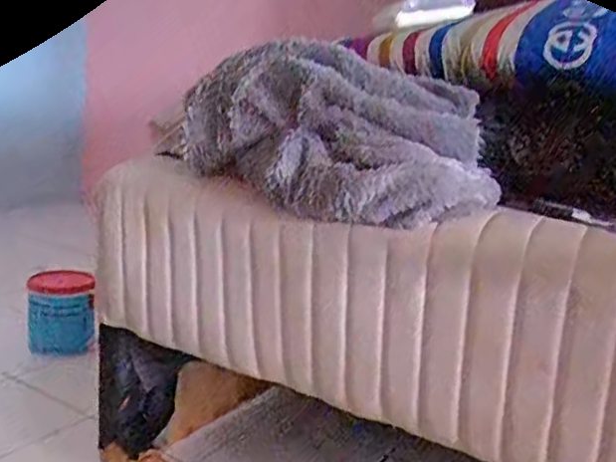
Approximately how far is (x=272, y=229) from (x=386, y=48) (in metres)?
0.35

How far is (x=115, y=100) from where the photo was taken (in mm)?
1856

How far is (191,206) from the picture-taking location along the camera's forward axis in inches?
38.03

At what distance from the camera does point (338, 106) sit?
2.775 ft

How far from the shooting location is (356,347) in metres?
0.84

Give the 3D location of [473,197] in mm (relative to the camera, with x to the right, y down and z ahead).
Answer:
(198, -40, 771)

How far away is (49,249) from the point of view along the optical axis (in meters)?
1.98

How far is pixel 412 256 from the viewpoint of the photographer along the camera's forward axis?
78.3 centimetres

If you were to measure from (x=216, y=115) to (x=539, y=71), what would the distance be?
47.6 cm

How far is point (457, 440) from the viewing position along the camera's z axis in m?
0.80

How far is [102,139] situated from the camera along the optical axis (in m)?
1.89

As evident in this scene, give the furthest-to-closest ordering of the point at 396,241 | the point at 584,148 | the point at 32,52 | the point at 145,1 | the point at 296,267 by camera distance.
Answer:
1. the point at 32,52
2. the point at 145,1
3. the point at 584,148
4. the point at 296,267
5. the point at 396,241

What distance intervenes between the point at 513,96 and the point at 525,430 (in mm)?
513

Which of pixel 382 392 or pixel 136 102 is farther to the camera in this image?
pixel 136 102

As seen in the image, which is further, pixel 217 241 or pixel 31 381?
pixel 31 381

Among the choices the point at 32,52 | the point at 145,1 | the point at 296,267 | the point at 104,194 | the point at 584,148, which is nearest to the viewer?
the point at 296,267

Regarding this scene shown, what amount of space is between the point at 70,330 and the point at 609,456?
1.54 m

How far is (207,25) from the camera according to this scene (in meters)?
1.62

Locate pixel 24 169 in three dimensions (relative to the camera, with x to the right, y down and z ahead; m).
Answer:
(-0.883, -0.191, 2.005)

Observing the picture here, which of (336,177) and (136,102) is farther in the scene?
(136,102)

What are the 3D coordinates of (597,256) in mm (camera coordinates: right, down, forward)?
(303, 27, 675)

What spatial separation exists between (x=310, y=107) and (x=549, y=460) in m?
0.52

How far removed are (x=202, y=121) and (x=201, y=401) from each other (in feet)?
2.21
